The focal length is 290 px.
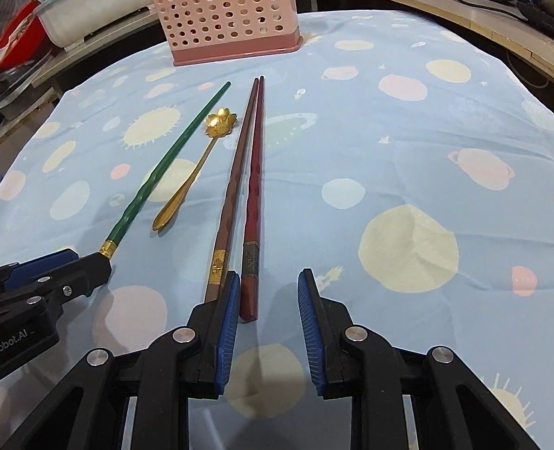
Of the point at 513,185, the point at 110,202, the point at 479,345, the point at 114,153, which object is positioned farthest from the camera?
the point at 114,153

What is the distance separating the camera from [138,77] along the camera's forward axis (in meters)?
0.356

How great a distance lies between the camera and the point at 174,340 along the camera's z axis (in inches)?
2.94

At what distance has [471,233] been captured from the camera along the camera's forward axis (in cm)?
13.4

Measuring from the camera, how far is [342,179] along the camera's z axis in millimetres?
171

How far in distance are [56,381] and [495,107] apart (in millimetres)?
398

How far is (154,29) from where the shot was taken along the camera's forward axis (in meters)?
0.533

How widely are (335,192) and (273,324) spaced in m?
0.084

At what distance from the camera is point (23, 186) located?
0.812 feet

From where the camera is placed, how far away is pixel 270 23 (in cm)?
28.7

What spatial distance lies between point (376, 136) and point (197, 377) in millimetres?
186

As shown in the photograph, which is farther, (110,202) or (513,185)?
(110,202)

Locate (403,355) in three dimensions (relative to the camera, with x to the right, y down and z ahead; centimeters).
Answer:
(3.8, 3.9, 7.4)

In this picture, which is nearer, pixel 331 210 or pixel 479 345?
pixel 479 345

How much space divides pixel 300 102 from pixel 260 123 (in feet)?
0.142

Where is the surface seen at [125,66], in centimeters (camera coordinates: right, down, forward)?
(-28.3, -29.4, 42.5)

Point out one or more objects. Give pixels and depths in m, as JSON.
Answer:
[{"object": "dark red chopstick", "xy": [253, 194], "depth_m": 0.172}, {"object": "brown chopstick", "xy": [232, 184], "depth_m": 0.181}]

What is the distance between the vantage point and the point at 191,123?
0.235 metres
